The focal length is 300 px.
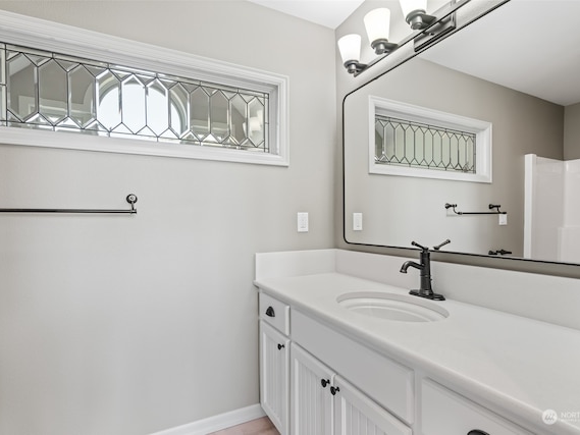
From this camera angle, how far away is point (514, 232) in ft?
3.61

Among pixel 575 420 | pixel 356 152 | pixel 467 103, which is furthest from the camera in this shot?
pixel 356 152

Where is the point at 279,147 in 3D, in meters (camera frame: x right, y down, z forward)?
(-0.06, -0.44, 1.88)

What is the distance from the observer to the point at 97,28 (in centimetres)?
145

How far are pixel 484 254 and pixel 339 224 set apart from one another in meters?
0.94

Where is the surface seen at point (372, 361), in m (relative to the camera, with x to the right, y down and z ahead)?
(0.26, 0.45, 0.94)

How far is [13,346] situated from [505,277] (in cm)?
203

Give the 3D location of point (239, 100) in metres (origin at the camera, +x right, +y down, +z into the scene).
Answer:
(-0.31, -0.72, 1.84)

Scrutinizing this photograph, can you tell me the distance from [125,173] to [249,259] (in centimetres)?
79

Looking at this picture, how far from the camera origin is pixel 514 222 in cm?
110

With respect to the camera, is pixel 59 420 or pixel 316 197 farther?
pixel 316 197

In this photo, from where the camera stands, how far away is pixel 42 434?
1.35 m

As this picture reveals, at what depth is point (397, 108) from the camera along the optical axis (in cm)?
161

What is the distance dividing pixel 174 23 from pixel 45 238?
1.25 meters

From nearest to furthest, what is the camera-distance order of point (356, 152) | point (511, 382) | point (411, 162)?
1. point (511, 382)
2. point (411, 162)
3. point (356, 152)

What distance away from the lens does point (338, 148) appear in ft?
6.75

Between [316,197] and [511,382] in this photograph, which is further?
[316,197]

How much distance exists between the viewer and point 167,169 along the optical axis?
5.19 feet

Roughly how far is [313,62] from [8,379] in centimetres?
231

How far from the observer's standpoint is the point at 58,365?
4.53 feet

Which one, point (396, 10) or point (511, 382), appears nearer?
point (511, 382)

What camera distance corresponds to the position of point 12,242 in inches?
51.2

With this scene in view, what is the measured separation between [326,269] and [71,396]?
1472 mm
